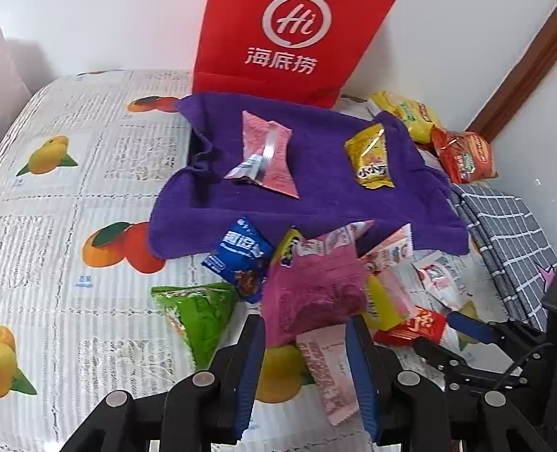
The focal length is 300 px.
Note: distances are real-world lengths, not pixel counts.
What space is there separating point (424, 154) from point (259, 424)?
1.681 feet

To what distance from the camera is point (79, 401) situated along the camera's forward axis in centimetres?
14.7

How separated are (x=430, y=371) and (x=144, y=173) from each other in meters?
0.35

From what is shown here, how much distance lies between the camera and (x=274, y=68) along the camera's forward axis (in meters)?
0.36

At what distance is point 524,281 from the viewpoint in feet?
1.03

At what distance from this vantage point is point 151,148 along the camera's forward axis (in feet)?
1.02

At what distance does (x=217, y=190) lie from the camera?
0.29 m

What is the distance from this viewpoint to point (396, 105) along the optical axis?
46.8cm

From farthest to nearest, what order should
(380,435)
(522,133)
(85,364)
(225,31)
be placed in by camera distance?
1. (522,133)
2. (225,31)
3. (85,364)
4. (380,435)

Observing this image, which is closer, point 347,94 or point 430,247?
point 430,247

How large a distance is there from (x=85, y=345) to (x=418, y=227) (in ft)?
1.11

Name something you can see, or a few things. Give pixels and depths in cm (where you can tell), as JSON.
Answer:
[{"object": "pink packet", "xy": [267, 152], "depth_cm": 28.3}, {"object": "red paper bag", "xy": [295, 16], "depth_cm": 29.3}, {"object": "fruit-print tablecloth", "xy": [47, 222]}, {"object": "purple towel", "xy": [319, 184], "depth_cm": 34.1}, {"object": "magenta packet", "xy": [315, 289], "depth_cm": 20.9}, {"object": "yellow packet", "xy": [370, 156], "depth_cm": 35.0}]

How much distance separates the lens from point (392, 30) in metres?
0.42

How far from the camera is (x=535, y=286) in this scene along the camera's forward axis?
1.052 feet

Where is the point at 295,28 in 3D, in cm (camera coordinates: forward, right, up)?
(30.9, 1.5, 25.0)

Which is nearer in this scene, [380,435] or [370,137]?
[380,435]

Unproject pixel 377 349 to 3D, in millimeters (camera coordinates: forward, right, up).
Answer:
(90, 33, -42)

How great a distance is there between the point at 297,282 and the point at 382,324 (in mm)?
73
